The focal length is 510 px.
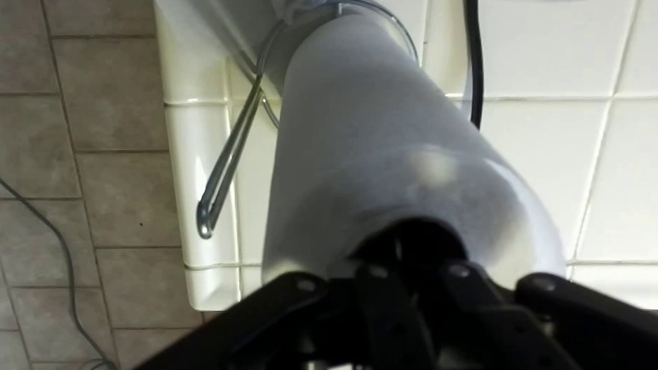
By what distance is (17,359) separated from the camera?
5.475 feet

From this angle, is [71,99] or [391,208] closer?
[391,208]

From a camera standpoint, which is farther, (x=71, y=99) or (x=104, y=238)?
(x=104, y=238)

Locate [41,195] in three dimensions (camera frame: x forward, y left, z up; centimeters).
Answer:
(144.0, 83.5, -3.1)

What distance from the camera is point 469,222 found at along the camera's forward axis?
152 millimetres

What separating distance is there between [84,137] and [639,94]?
1320mm

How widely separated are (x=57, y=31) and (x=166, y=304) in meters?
0.848

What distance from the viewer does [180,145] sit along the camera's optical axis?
419mm

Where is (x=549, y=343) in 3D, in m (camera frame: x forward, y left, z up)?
(0.096, -0.040, -0.029)

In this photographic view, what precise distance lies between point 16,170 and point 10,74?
276 mm

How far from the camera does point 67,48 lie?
127.9 centimetres

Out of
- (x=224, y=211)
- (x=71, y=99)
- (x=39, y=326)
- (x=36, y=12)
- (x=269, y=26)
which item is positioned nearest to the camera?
(x=269, y=26)

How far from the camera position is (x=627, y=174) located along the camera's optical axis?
1.478 feet

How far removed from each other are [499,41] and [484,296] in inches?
12.89

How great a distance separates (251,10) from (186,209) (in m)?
0.179

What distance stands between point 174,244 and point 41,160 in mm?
438

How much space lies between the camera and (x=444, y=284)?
12.6 centimetres

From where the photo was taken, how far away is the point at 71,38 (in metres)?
1.270

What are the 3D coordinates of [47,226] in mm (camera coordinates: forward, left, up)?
(1481, 840, -125)

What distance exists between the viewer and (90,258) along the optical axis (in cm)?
152.4

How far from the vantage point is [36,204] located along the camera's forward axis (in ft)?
4.765

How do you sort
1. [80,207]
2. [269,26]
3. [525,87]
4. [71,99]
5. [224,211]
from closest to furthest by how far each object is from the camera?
[269,26] < [525,87] < [224,211] < [71,99] < [80,207]

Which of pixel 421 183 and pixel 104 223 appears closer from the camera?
pixel 421 183
